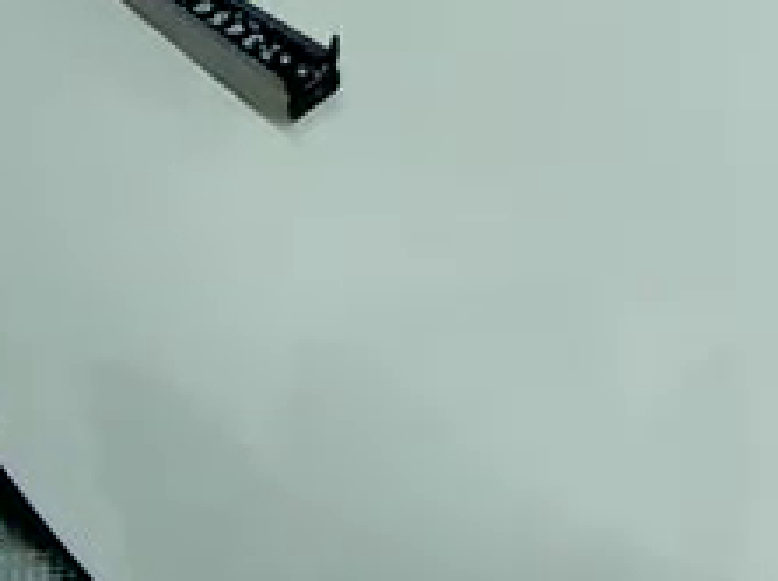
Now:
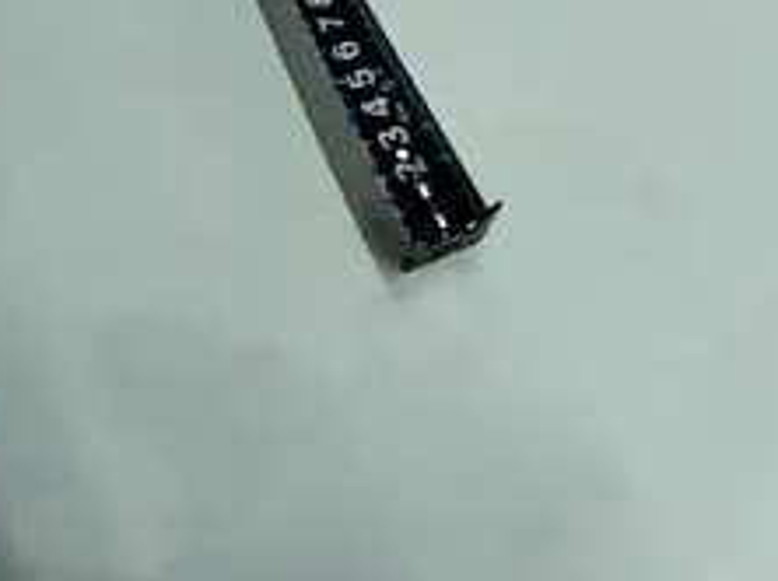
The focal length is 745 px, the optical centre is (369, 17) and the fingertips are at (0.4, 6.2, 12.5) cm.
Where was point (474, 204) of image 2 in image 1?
[321, 56]
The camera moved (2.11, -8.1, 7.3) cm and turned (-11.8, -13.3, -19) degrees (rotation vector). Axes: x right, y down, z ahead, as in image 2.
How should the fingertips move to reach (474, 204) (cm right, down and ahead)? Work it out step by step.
Match in image 1: (321, 56)
Lens distortion: small
Without the rotation = (321, 56) rotated by (11.8, 13.3, 19) degrees = (509, -86)
Shift in y = -86 - 204 = -290 px
Pixels from centre = -86 - 17 = -103 px
Depth = (focal length * move down - pixels from centre * move ahead) / shift = (745 * (-8.1) - (-103) * 7.3) / (-290) = (-6034.5 - (-751.9)) / (-290) = -5282.6 / (-290) = 18.2 cm
Right of the camera: about 2.7 cm
Down from the camera: about 4.7 cm
From the fingertips = (right, down, depth) - fingertips = (2.7, 4.7, 18.2) - (0.4, 6.2, 12.5) = (2.3, -1.5, 5.7) cm
If I closed now, would that point be between the fingertips? no
